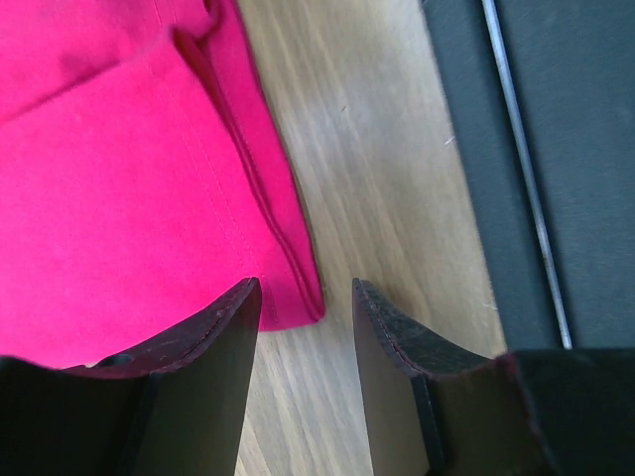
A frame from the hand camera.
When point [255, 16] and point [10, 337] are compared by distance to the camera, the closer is point [255, 16].
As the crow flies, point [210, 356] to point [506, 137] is 116 mm.
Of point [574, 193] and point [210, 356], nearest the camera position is point [210, 356].
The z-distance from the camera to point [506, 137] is 131 mm.
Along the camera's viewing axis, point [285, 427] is 178 mm out.
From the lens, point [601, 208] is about 126 mm away.
